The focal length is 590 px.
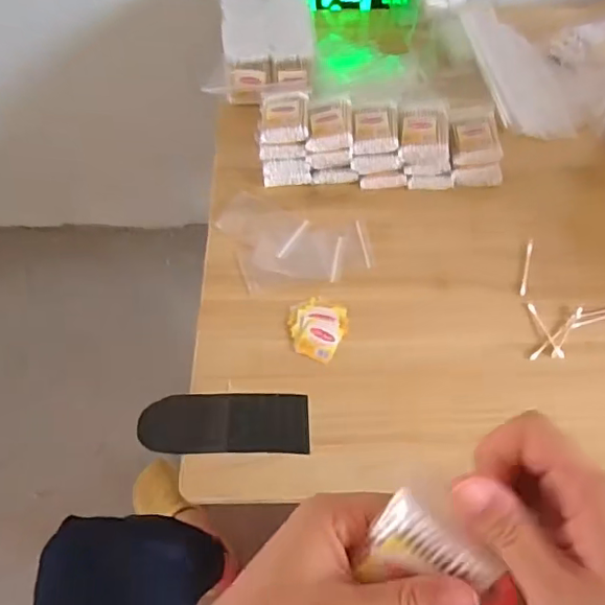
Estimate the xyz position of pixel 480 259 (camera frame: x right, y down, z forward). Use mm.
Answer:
(207, -49, 689)

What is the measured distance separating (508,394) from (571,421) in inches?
2.61

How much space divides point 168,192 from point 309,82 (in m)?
1.028

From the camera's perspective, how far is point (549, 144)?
777mm

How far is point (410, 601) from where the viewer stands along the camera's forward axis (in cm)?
24.9

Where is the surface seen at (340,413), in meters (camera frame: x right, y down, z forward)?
(0.039, 0.115, 0.606)

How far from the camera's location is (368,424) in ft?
1.993

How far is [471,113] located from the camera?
785 mm

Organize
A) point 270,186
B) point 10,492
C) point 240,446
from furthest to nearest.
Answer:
point 10,492
point 270,186
point 240,446

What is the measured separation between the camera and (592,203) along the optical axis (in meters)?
0.726

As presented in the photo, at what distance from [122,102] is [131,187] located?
22.2 centimetres

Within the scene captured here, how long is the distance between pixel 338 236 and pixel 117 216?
1.140 metres

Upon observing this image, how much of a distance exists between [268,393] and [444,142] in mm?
365

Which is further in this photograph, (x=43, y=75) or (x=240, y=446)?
(x=43, y=75)

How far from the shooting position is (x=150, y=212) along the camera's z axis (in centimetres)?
174.5

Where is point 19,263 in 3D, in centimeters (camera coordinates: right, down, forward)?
(-65.0, -8.7, 137.9)

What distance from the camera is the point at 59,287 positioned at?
139.3 cm

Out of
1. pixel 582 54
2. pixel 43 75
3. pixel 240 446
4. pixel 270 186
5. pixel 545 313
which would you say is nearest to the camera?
pixel 240 446

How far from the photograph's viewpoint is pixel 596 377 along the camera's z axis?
1.992 ft

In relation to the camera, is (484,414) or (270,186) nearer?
(484,414)

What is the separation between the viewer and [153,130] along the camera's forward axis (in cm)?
170.0

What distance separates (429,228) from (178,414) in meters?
0.365

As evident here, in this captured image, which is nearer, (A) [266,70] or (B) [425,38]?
(A) [266,70]
